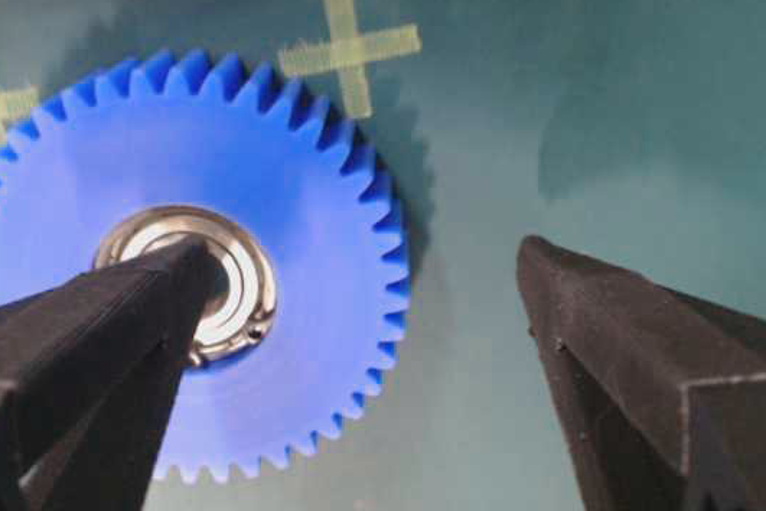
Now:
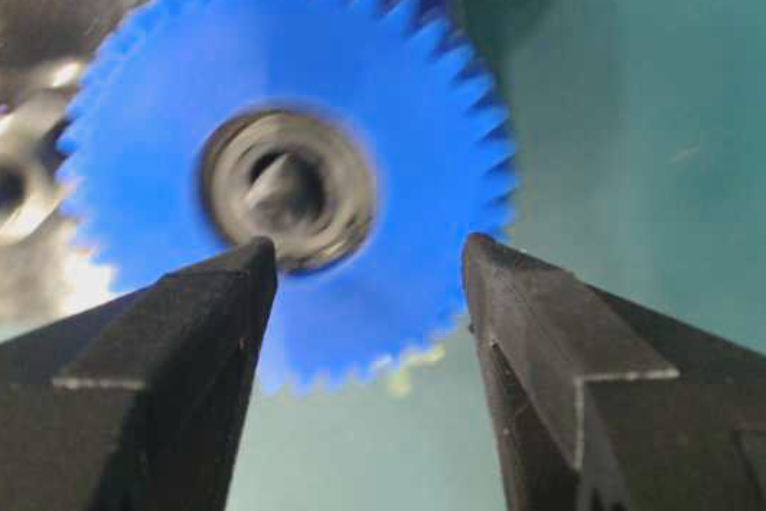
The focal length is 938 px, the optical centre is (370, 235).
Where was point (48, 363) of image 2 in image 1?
on the gripper
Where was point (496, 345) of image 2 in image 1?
on the gripper
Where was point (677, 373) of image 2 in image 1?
on the gripper
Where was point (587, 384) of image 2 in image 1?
on the gripper
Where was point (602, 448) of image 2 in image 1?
on the gripper
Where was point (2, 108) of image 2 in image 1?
out of view
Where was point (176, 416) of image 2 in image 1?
on the gripper
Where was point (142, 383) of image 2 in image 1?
on the gripper
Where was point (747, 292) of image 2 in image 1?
out of view
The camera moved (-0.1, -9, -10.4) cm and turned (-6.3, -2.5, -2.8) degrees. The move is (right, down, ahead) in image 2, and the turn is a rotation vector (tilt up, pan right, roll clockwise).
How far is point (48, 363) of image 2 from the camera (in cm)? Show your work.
In image 1: it moves with the camera, so can't triangulate
Depth by eye ≈ 9.2 cm
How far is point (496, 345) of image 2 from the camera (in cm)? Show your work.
In image 1: it moves with the camera, so can't triangulate
Depth by eye ≈ 13.0 cm
